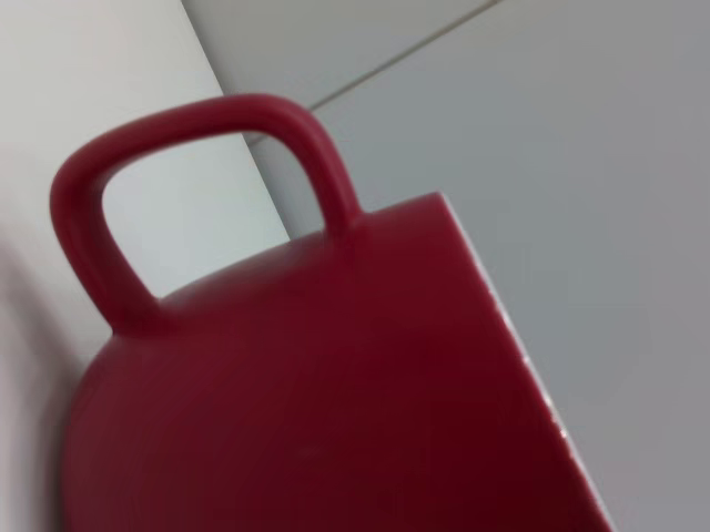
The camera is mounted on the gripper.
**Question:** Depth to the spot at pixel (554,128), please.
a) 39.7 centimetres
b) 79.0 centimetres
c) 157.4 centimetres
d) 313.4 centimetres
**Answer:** a

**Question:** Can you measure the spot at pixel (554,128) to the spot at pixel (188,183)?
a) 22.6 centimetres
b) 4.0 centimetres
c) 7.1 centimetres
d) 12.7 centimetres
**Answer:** a

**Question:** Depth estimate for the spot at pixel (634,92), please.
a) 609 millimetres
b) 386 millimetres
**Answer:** b

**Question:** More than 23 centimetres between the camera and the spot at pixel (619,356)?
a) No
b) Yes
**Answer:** b

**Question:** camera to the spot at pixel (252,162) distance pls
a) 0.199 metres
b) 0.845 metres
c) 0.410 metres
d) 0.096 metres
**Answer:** c

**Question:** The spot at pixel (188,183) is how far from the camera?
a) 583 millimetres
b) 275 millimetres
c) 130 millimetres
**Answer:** b

